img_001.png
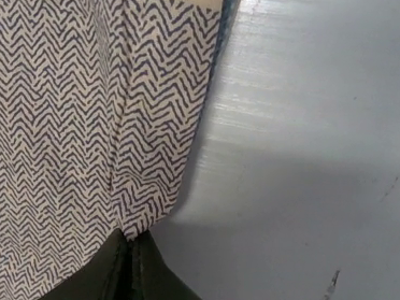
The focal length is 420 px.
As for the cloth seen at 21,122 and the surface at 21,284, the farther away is the surface at 21,284.
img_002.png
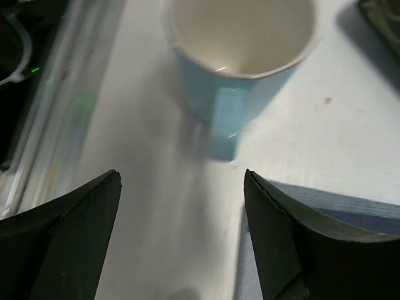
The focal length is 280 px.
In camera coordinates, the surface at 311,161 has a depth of 9.3 inches.
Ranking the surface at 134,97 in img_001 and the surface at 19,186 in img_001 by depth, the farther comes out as the surface at 19,186 in img_001.
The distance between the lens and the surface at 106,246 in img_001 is 4.6 inches.
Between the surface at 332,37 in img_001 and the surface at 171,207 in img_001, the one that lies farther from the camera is the surface at 171,207 in img_001.
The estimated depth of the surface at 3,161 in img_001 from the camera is 5.7 inches.
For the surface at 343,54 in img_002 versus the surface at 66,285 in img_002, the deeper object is the surface at 343,54 in img_002.
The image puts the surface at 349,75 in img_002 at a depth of 10.1 inches.
